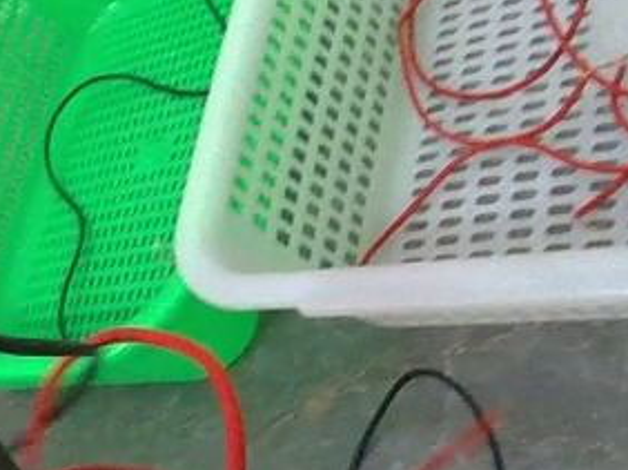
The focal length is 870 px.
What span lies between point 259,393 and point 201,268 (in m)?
0.111

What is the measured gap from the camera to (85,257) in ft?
1.699

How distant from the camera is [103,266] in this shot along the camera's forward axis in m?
0.505

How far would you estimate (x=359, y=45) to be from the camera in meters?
0.439

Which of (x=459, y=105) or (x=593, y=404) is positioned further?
(x=459, y=105)

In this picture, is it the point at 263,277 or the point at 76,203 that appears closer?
the point at 263,277

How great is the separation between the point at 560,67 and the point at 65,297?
284 mm

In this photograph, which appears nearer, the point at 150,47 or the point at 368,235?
the point at 368,235

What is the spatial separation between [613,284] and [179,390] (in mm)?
250

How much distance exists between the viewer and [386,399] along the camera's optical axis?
14.94 inches

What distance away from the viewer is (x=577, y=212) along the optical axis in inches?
14.79

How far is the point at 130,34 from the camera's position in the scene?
617 mm

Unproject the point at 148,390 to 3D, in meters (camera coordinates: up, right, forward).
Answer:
(-0.082, -0.088, 0.449)

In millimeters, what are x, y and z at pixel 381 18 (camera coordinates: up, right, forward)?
(107, 32, 458)

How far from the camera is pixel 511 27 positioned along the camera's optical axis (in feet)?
1.477

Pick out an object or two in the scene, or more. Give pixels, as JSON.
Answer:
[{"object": "red cable", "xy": [230, 451]}]

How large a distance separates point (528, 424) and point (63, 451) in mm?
248

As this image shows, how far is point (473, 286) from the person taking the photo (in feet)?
0.883
